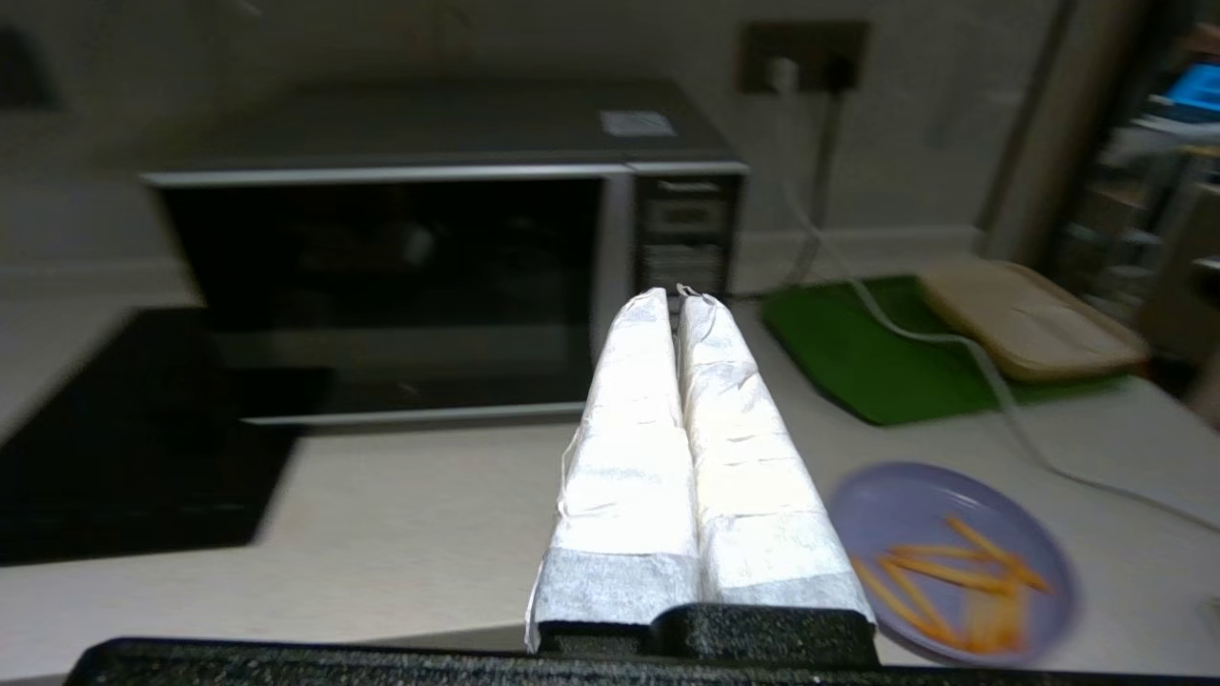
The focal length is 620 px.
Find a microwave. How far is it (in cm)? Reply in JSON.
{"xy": [425, 227], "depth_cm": 51.8}
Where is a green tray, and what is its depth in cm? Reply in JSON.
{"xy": [900, 379], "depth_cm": 72.8}
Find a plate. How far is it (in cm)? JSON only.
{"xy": [896, 498], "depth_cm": 57.8}
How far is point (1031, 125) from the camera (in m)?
0.928
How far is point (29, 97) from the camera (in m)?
0.757
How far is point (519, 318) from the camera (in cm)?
58.0
